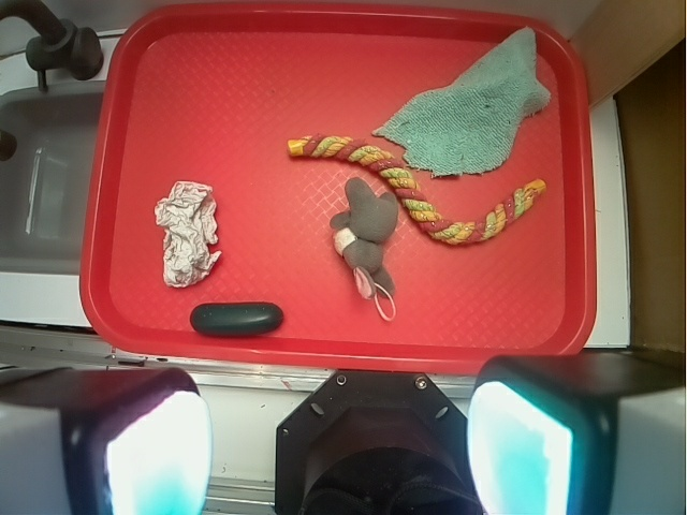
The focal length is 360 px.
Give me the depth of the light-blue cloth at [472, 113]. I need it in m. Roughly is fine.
0.29 m
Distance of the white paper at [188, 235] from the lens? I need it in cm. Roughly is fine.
25 cm
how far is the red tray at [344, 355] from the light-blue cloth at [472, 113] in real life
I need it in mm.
223 mm
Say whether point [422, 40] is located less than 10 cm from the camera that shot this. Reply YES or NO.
NO
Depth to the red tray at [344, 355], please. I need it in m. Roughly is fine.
0.27 m
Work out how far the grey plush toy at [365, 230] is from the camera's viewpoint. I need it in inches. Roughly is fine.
10 in
